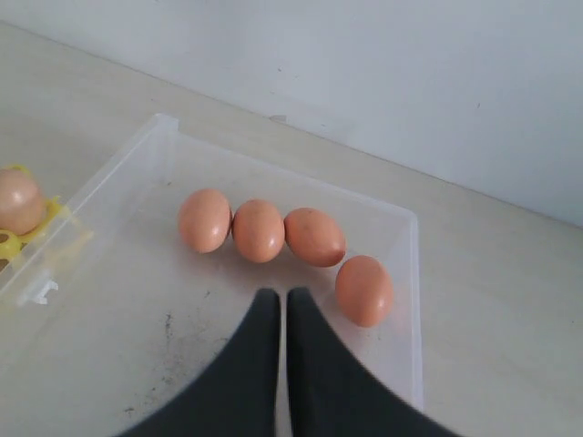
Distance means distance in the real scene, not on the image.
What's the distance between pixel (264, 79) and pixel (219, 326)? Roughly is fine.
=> about 31 cm
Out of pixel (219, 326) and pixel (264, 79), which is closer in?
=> pixel (219, 326)
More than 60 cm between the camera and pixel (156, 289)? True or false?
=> false
